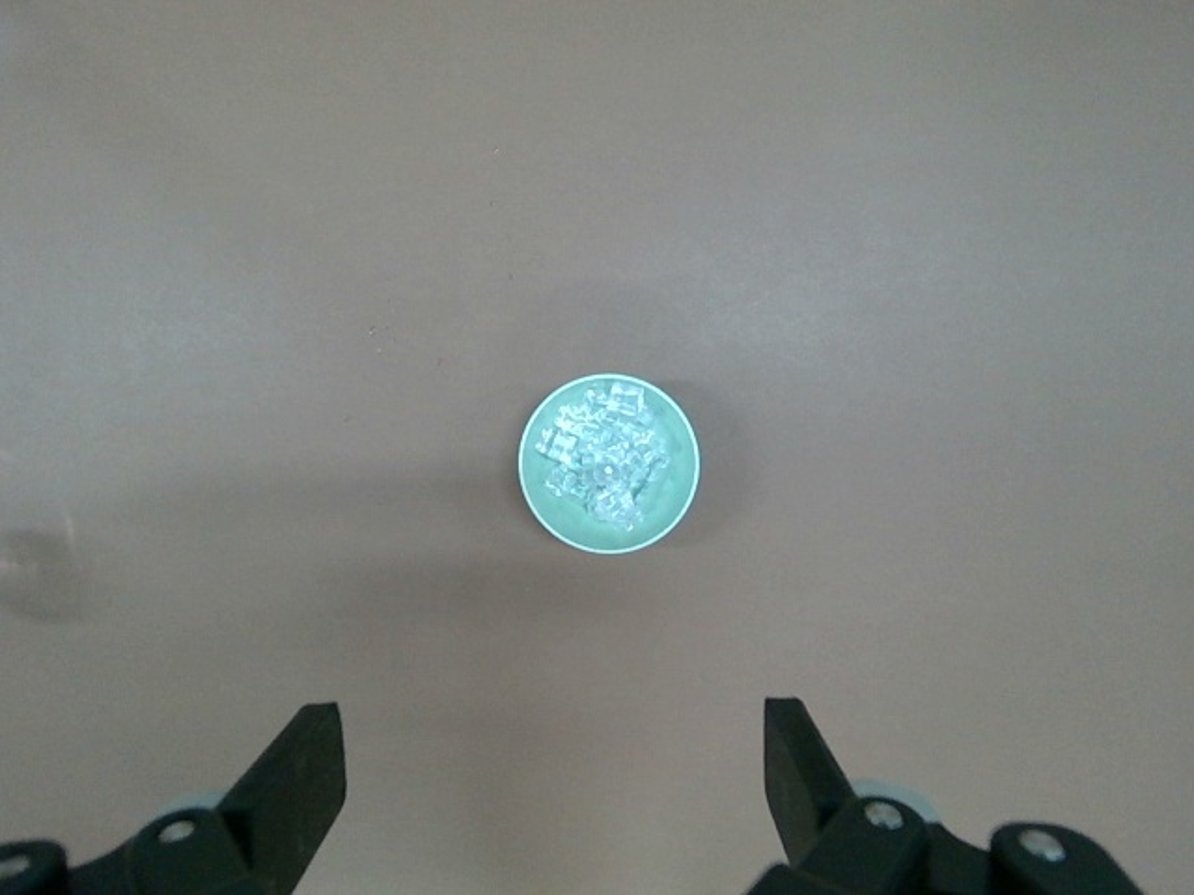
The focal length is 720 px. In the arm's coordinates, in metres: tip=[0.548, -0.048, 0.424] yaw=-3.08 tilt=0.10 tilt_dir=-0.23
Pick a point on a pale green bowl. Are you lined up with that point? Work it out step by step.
Pale green bowl: at (665, 502)
Spot straight below the gripper: (633, 482)
Error right in the picture ~ 0.024 m
Error up in the picture ~ -0.016 m
Picture right, in the arm's axes = (cos(yaw), sin(yaw)) = (cos(-3.08), sin(-3.08)) = (-0.998, -0.062)
Picture up, in the arm's axes = (-sin(yaw), cos(yaw)) = (0.062, -0.998)
Move = error right * picture right + error up * picture up = 0.024 * (-0.998, -0.062) + (-0.016) * (0.062, -0.998) = (-0.025, 0.014) m
New position = tip + move = (0.548, -0.048) + (-0.025, 0.014) = (0.523, -0.034) m
Length of the move = sqrt((-0.025)**2 + 0.014**2) = 0.029 m
Lined up (within 0.02 m)? 0.029 >= 0.02, so no
